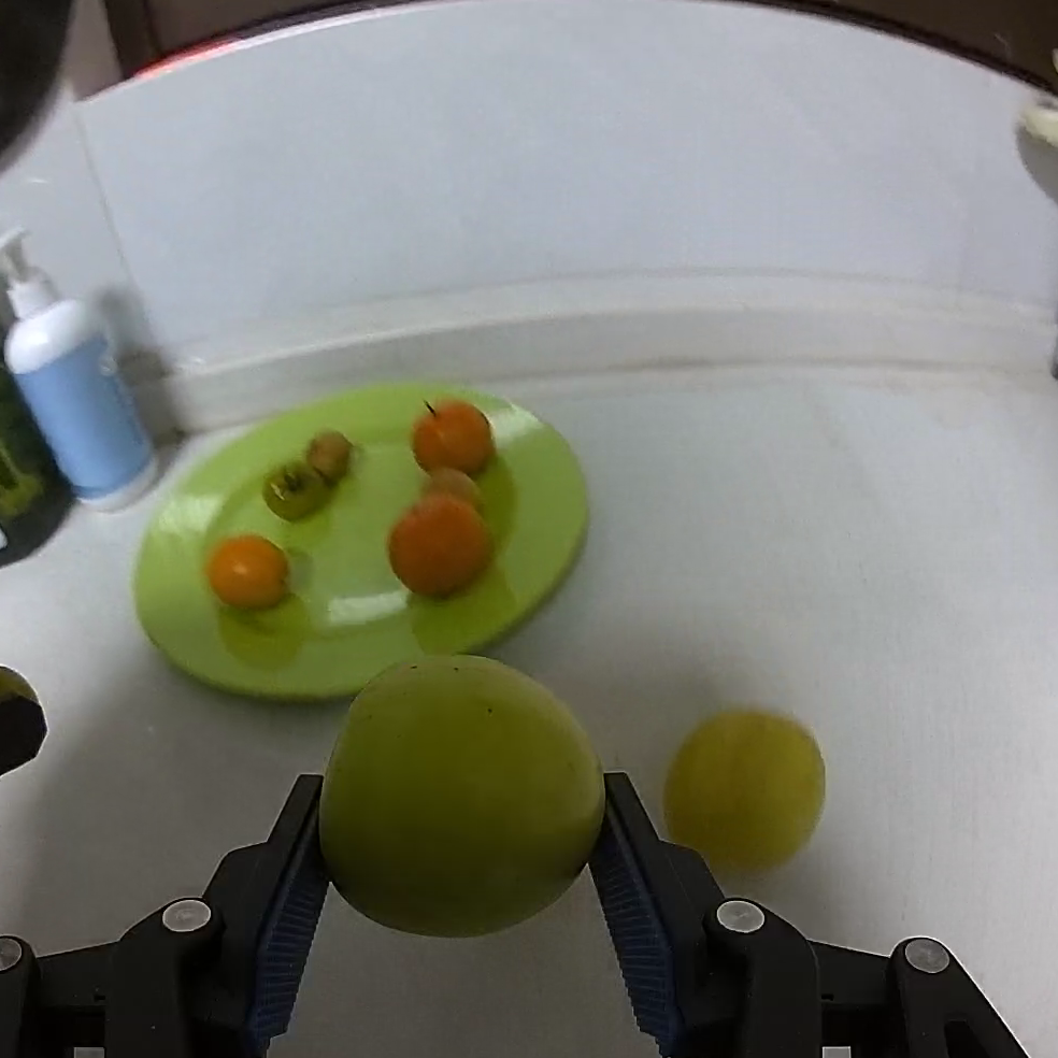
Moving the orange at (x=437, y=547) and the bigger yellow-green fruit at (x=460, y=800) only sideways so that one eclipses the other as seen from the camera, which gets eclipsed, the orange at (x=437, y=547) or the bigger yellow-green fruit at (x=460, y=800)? the orange
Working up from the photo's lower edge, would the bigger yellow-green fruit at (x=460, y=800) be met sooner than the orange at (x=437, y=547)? yes
